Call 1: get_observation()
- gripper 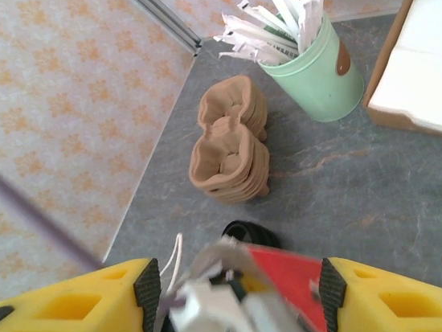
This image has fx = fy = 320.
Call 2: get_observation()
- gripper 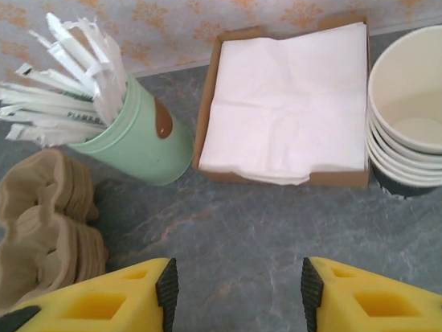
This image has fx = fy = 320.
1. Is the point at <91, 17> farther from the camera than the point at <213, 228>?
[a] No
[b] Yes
b
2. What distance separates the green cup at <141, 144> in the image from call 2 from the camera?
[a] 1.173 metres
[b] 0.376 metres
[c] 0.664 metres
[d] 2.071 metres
b
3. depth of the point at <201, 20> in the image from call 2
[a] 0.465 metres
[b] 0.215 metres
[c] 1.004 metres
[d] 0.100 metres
a
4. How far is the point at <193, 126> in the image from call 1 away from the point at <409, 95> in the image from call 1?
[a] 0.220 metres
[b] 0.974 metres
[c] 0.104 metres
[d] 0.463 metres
d
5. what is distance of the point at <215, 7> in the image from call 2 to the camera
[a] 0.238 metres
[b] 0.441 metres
b
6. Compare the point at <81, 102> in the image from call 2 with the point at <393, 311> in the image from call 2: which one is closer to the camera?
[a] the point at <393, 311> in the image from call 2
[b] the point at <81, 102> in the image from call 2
a
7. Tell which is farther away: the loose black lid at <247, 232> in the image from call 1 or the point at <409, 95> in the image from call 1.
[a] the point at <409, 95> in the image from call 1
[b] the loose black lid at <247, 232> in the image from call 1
b
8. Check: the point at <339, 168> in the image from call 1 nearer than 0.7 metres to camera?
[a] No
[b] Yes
b
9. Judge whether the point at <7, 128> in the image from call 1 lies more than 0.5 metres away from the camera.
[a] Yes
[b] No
a
